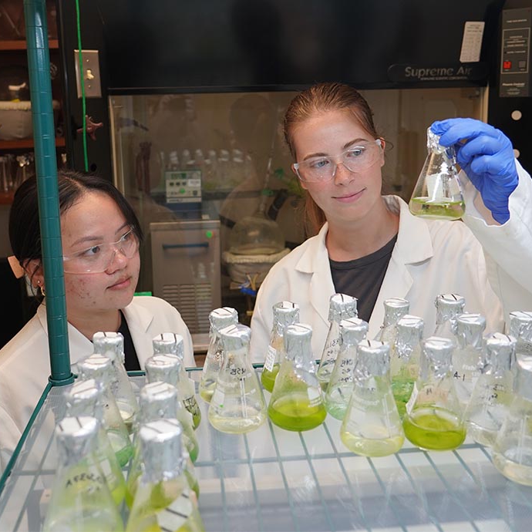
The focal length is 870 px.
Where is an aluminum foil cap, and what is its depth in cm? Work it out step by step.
Location: (161, 449)
Edge pixels: (161, 479), (162, 419)
Size in pixels = sqrt((162 - 161)**2 + (479 - 419)**2) = 60 px
True size ~ 4.9 cm
Distance = focal length * true size / size in pixels = 870 * 4.9 / 60 = 71.0 cm
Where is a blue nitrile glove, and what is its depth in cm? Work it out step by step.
Location: (483, 160)
Edge pixels: (456, 118), (509, 220)
Size in pixels = sqrt((509 - 456)**2 + (220 - 118)**2) = 115 px
True size ~ 14.8 cm
Distance = focal length * true size / size in pixels = 870 * 14.8 / 115 = 112.0 cm
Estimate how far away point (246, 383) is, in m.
0.936
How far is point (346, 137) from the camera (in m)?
1.551
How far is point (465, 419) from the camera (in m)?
0.885
